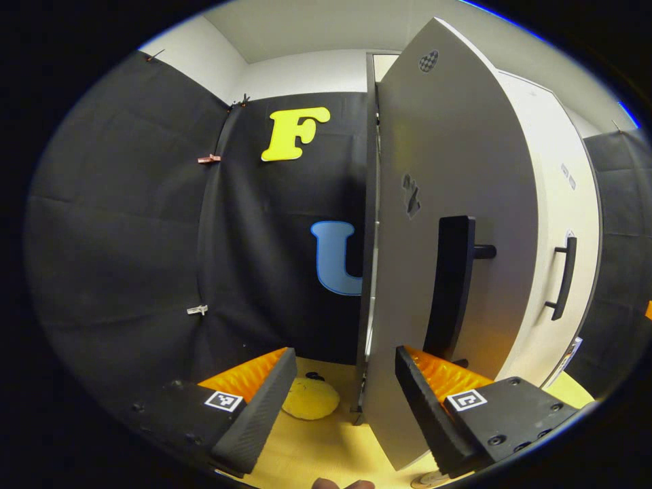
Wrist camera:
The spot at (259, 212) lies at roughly 880 millimeters from the camera.
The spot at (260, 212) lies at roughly 880 millimeters from the camera.
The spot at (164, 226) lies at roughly 644 millimeters from the camera.
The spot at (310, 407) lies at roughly 482 millimeters from the camera.
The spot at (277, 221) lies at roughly 877 millimeters from the camera.
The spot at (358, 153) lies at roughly 824 millimeters from the camera.
